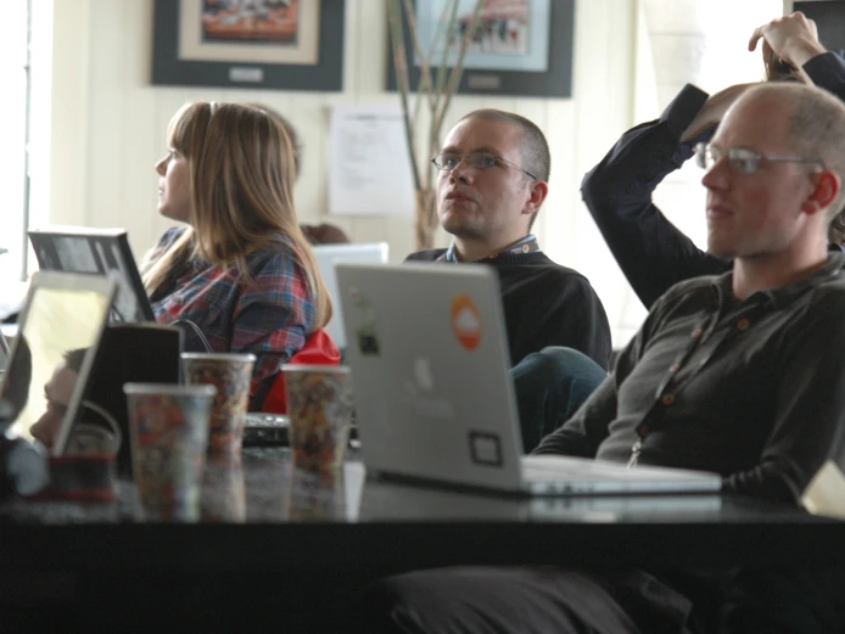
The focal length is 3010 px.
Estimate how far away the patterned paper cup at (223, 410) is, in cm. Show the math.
Endpoints: (219, 353), (219, 455)
Physical size ≈ 8.5 cm
Size in pixels = 455 - 353 = 102 px
Distance = focal length × physical size / size in pixels = 3010 × 8.5 / 102 = 250.8 cm
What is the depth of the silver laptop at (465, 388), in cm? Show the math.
Endpoints: (375, 475), (711, 475)
Physical size ≈ 26.2 cm
Size in pixels = 711 - 375 = 336 px
Distance = focal length × physical size / size in pixels = 3010 × 26.2 / 336 = 234.7 cm
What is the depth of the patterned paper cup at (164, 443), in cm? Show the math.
Endpoints: (169, 384), (169, 517)
Physical size ≈ 9.9 cm
Size in pixels = 517 - 384 = 133 px
Distance = focal length × physical size / size in pixels = 3010 × 9.9 / 133 = 224.1 cm
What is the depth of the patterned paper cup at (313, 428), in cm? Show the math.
Endpoints: (316, 365), (321, 477)
Physical size ≈ 9.1 cm
Size in pixels = √((321 - 316)² + (477 - 365)²) = 112 px
Distance = focal length × physical size / size in pixels = 3010 × 9.1 / 112 = 244.6 cm
